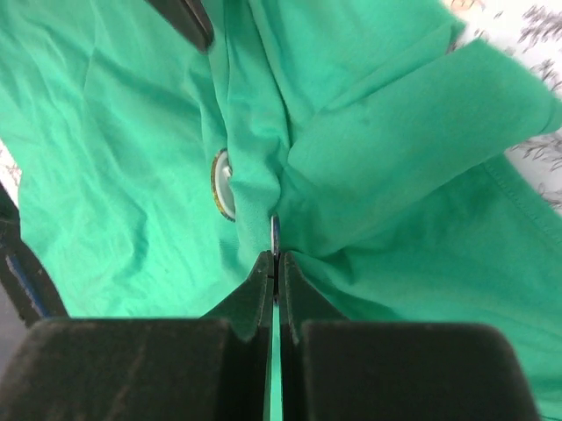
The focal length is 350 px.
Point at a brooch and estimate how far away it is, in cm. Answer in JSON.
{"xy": [221, 184], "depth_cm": 19.6}
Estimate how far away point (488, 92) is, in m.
0.133
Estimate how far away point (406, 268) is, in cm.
18.0
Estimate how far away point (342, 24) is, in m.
0.180
